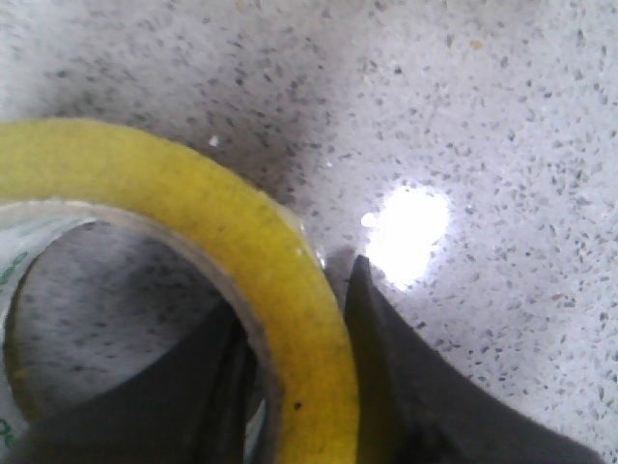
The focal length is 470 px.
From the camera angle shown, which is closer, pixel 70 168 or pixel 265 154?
pixel 70 168

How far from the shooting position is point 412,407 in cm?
6.3

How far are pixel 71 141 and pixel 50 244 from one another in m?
0.067

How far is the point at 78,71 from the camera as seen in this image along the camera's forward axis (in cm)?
13.9

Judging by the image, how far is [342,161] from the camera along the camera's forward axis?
0.138 m

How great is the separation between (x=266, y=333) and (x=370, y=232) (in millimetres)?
60

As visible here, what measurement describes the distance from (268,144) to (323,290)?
6.3 centimetres

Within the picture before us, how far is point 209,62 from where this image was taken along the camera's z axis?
0.138m

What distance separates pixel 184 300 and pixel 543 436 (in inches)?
4.05

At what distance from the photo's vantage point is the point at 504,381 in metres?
0.139

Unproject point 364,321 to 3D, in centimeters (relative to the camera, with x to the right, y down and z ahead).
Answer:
(1.1, 2.3, 9.8)

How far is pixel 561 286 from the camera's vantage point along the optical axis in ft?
0.453

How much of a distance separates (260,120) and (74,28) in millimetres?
60

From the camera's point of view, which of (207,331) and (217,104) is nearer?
(207,331)

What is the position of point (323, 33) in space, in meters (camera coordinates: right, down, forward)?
(0.004, -0.051, 0.138)

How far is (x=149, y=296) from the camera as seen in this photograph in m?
0.139

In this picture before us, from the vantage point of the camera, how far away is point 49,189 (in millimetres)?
84

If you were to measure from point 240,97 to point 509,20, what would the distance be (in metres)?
0.080

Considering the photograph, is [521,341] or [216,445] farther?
[521,341]

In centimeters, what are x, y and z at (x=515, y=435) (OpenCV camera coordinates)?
(2.5, 2.8, 5.9)

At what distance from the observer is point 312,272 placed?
8.8 centimetres
